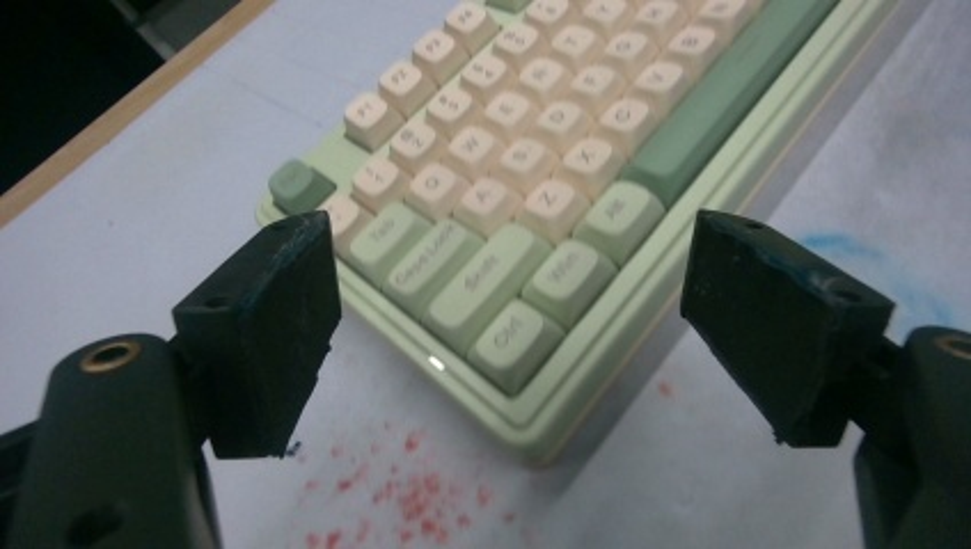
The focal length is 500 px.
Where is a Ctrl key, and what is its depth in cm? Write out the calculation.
Location: (520, 337)
Endpoints: (488, 379), (540, 314)
Size in the image = √((540 − 488)² + (379 − 314)²) = 83 px
True size ≈ 2.2 cm
Distance from the camera = focal length × true size / size in the image = 500 × 2.2 / 83 = 13.3 cm
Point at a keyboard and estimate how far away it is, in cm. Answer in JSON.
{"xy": [569, 120], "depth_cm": 16.1}
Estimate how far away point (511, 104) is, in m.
0.172
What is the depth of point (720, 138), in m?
0.149
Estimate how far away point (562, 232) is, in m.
0.145
